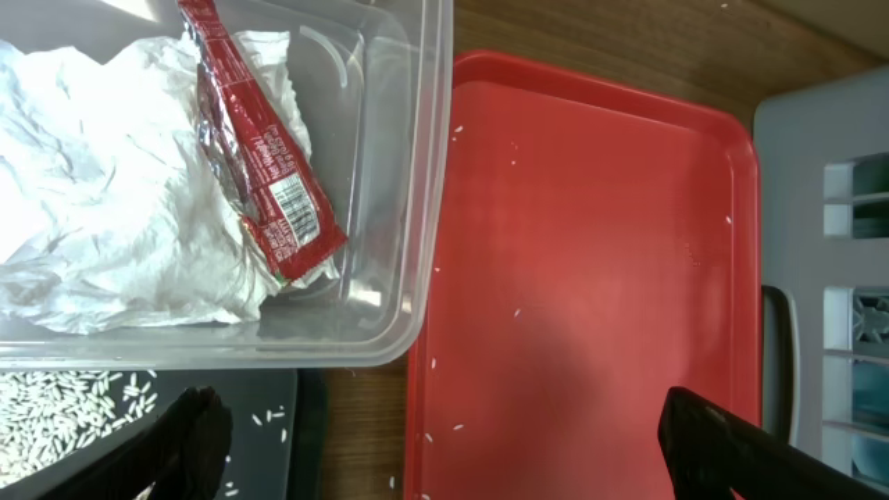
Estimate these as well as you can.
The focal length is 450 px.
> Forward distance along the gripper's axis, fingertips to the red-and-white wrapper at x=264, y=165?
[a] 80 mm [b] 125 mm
[b]
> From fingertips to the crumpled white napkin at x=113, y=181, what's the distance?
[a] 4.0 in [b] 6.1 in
[b]
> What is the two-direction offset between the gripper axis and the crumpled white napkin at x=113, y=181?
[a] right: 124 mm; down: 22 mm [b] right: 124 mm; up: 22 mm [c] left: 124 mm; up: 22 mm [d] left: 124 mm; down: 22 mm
[c]
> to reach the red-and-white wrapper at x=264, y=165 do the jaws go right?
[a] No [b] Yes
[a]
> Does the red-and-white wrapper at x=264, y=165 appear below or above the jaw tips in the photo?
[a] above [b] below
[a]
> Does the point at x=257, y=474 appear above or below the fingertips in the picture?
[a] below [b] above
[a]
